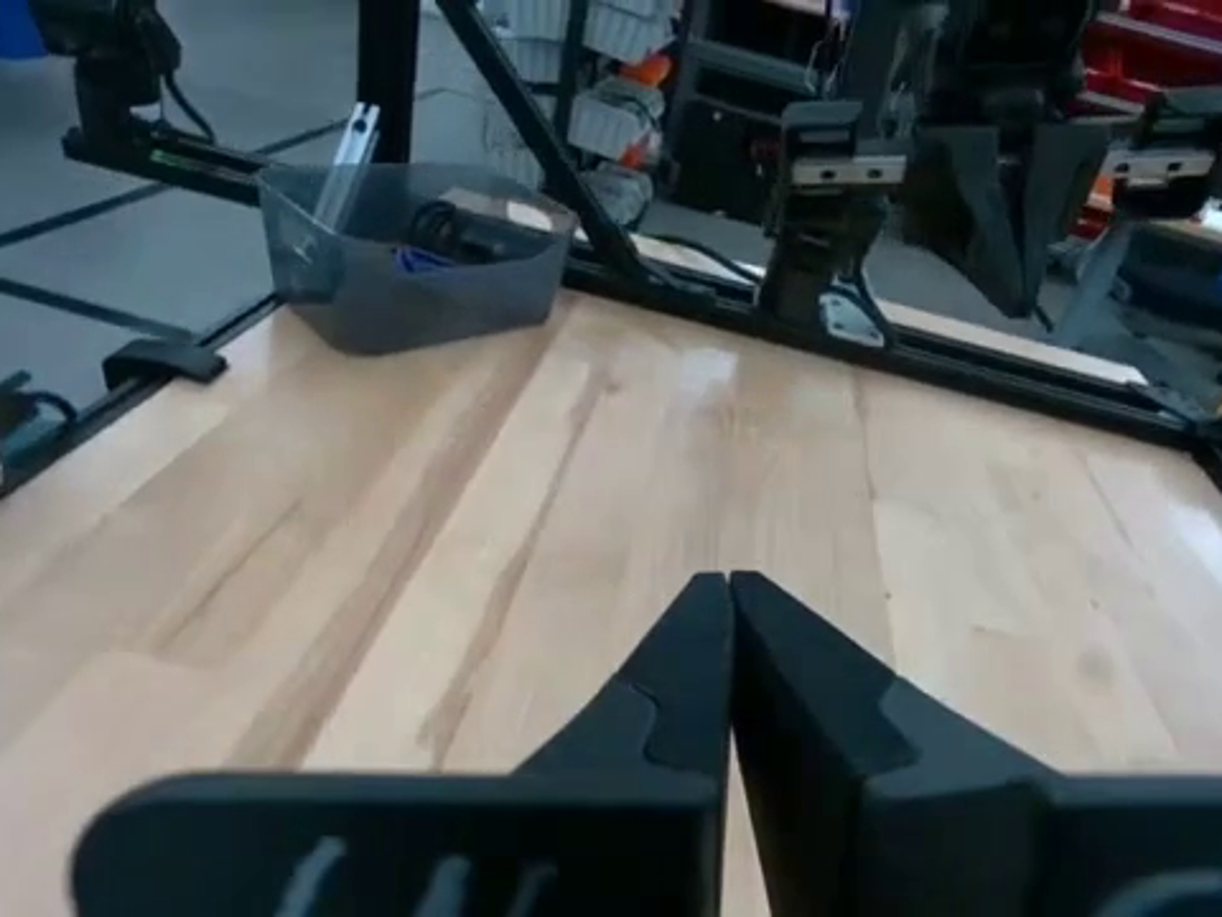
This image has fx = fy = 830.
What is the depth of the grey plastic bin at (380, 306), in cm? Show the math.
Actual span: about 19.9 cm
Edge pixels: (269, 260), (565, 255)
Span in the image = sqrt((565 - 269)^2 + (260 - 255)^2) = 296 px
Distance from the camera = focal length * actual span / span in the image = 830 * 19.9 / 296 = 55.8 cm
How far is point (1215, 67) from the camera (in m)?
3.50
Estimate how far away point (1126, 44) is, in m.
3.48
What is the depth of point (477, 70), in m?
0.66
